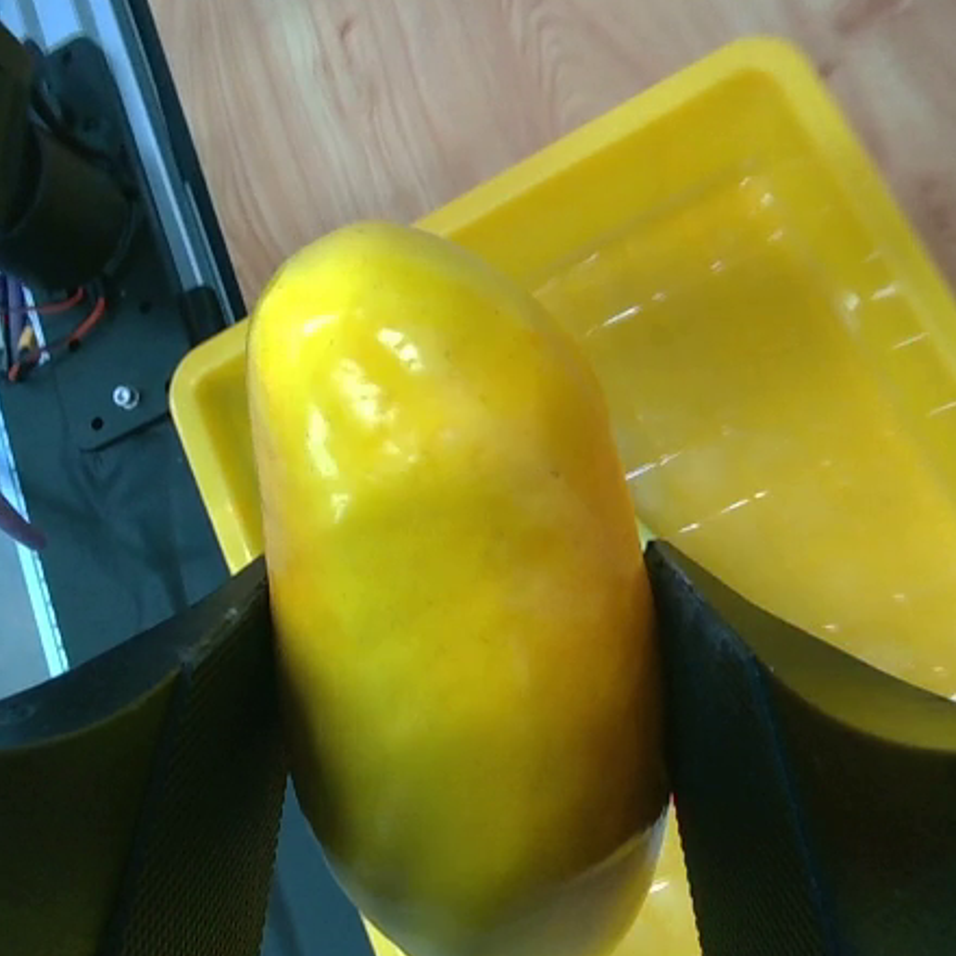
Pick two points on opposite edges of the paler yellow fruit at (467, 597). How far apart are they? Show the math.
Real size ≈ 5.0 cm
Edges: (275, 620), (645, 577)
Size in pixels = √((645 - 275)² + (620 - 577)²) = 372 px
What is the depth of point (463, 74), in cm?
36.1
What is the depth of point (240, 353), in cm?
30.3
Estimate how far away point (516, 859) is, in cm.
10.2
